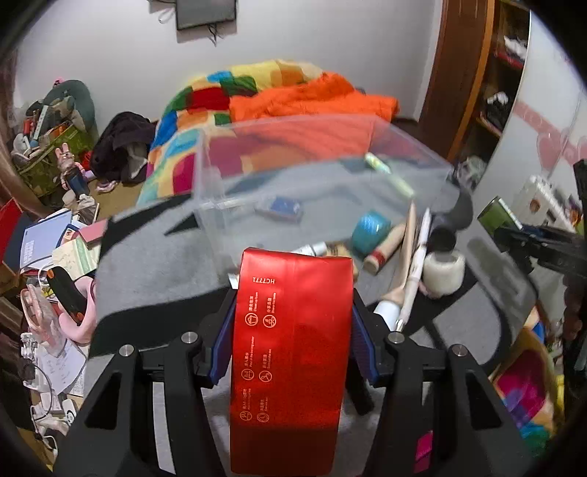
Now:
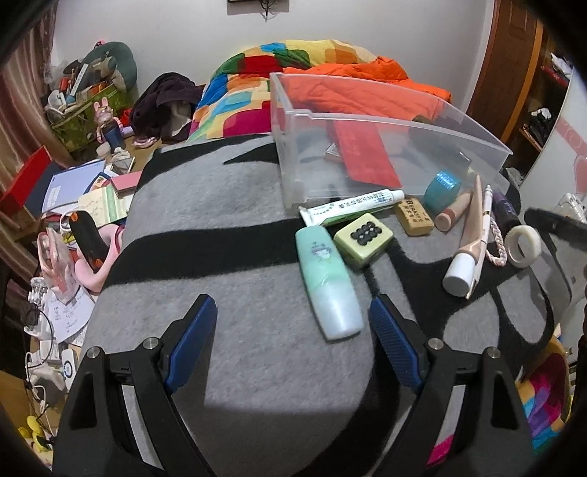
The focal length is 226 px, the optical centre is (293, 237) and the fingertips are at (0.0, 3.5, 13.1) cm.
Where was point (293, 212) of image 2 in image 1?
[224, 280]
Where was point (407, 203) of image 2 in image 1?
[332, 252]
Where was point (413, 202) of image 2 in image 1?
[338, 250]
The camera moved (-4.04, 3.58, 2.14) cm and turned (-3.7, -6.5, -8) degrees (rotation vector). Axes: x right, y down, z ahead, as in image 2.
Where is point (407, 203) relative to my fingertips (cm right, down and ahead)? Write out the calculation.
Same point in image 1: (332, 252)
Lens distortion: too large to triangulate
Depth by eye ≈ 17.0 cm
Right of the camera ≈ 9.5 cm
Down from the camera ≈ -2.8 cm
From the fingertips = (right, down, depth) - fingertips = (9.5, -2.8, 17.0) - (0.0, 3.5, 13.1) = (9.5, -6.3, 3.9) cm
Between the fingers? no
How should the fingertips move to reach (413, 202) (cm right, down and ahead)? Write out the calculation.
Same point in image 1: (338, 250)
Lens distortion: too large to triangulate
Depth by eye ≈ 17.1 cm
Right of the camera ≈ 10.1 cm
Down from the camera ≈ -2.9 cm
From the fingertips = (right, down, depth) - fingertips = (10.1, -2.9, 17.1) - (0.0, 3.5, 13.1) = (10.1, -6.4, 4.0) cm
Between the fingers? no
